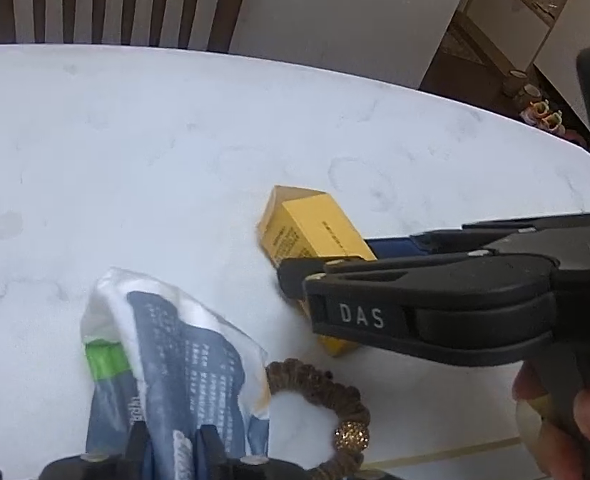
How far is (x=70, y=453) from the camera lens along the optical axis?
0.582 feet

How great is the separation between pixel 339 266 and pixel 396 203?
0.152 m

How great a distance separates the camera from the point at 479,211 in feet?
1.177

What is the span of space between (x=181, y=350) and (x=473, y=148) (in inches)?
13.13

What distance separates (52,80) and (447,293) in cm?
28.9

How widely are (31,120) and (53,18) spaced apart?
2.251ft

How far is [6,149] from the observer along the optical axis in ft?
0.867

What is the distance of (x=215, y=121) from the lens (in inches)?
12.94

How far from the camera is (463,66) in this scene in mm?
2433

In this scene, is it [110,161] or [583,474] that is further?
[110,161]

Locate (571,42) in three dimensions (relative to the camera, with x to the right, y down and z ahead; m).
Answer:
(1.298, -0.918, 2.085)

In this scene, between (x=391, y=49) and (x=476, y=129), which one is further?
(x=391, y=49)

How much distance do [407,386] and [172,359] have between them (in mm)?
142

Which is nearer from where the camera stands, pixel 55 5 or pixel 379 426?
pixel 379 426

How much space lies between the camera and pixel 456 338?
133 millimetres

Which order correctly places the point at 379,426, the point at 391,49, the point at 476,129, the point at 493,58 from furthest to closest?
the point at 493,58, the point at 391,49, the point at 476,129, the point at 379,426

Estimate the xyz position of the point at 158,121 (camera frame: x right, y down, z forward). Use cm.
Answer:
(-8.1, -7.4, 31.3)

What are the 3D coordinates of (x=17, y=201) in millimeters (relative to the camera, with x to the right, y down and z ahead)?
(-139, -23, 244)

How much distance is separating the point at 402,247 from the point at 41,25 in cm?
84.6

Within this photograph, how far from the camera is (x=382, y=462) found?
8.59 inches

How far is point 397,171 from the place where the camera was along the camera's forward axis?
0.355 m

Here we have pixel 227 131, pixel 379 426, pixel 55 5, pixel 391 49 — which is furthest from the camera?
pixel 391 49

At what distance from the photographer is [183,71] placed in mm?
355
